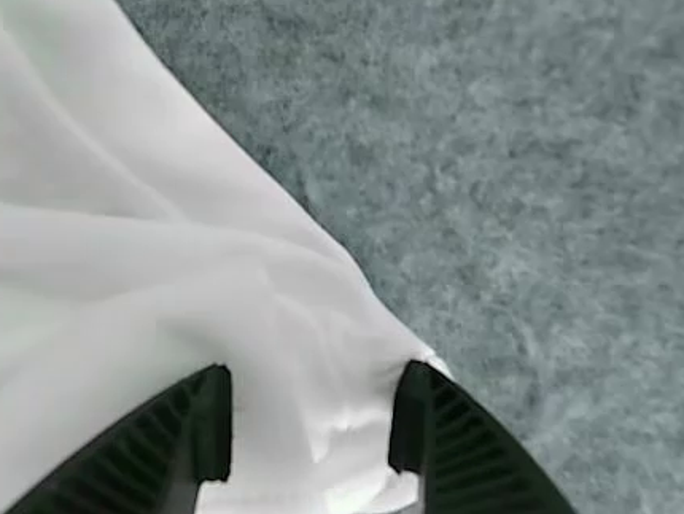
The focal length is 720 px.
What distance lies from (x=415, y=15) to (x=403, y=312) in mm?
67

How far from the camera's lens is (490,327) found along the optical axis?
16.2cm

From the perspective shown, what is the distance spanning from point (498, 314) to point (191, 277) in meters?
0.068

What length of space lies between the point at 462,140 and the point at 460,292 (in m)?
0.034

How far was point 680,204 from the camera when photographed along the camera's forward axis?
16.1 cm

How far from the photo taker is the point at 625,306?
16.1cm

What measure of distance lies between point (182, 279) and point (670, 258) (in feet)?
0.341

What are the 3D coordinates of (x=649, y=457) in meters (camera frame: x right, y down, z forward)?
(0.066, 0.043, 0.161)

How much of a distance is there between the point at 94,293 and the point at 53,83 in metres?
0.043

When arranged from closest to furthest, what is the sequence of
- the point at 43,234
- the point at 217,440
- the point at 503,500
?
the point at 503,500 < the point at 217,440 < the point at 43,234

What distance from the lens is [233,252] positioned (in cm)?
13.9

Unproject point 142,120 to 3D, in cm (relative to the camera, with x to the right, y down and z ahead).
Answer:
(-4.0, -2.7, 14.2)

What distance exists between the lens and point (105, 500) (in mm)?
92

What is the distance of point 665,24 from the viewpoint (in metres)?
0.161

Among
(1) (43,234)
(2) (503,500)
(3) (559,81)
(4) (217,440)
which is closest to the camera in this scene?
(2) (503,500)

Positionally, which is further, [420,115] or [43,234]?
[420,115]

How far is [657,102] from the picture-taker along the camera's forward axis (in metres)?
0.161

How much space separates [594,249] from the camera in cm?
16.1

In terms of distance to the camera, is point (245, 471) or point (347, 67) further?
point (347, 67)

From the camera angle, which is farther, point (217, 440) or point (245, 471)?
point (245, 471)

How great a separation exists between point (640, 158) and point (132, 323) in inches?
4.43

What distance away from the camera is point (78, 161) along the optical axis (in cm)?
14.0

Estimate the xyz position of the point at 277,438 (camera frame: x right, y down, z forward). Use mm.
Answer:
(-12, 35, 139)
